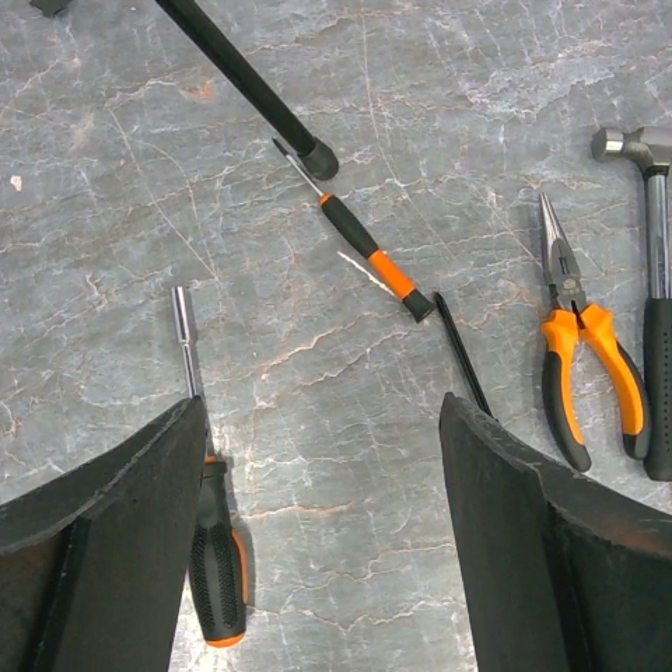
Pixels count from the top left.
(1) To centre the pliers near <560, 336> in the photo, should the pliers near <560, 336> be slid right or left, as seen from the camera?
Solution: Left.
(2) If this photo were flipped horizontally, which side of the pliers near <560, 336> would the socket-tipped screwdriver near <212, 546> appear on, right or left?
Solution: Right.
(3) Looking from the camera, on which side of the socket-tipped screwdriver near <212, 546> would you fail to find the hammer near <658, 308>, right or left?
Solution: Left.
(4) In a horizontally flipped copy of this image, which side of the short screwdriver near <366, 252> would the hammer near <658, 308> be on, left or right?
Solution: Left.
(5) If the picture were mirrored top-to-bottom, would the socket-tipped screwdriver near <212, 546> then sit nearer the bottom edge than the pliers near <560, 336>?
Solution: No.
